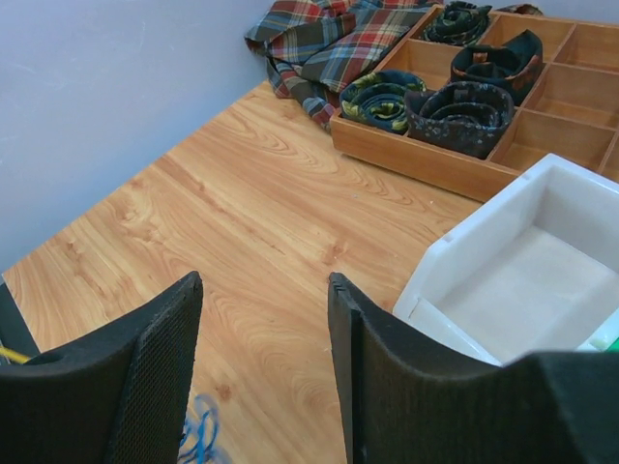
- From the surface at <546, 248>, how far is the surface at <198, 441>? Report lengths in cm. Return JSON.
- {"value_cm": 34.7}
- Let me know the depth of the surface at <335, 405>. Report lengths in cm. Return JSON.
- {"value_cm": 33.7}
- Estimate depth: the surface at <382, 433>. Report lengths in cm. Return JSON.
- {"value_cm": 7.1}
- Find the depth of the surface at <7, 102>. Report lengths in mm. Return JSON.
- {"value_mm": 467}
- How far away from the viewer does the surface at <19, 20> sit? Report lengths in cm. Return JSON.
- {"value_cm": 44.0}
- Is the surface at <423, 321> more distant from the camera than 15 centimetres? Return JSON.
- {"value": true}
